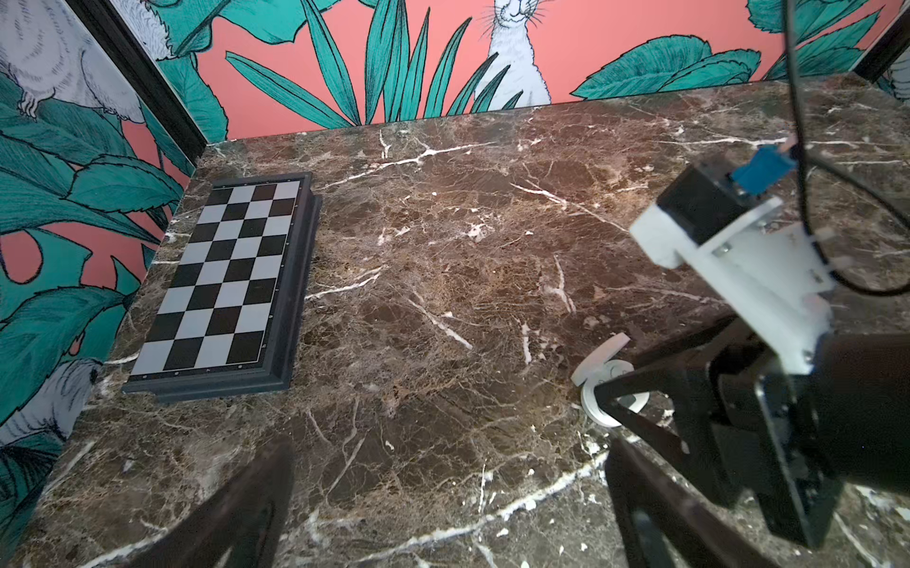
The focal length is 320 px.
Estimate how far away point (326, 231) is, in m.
0.407
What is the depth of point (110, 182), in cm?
40.3
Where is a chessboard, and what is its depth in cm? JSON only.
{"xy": [219, 346], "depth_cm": 28.7}
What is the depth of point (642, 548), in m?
0.079
